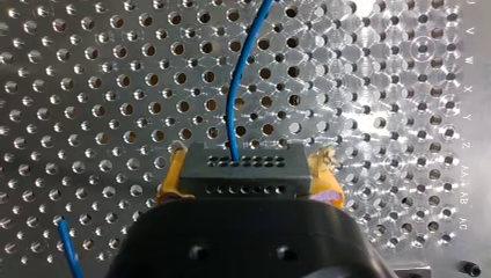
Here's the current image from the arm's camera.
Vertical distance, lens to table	0.255 m
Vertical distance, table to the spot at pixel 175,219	0.175 m
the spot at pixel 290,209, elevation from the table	0.173 m
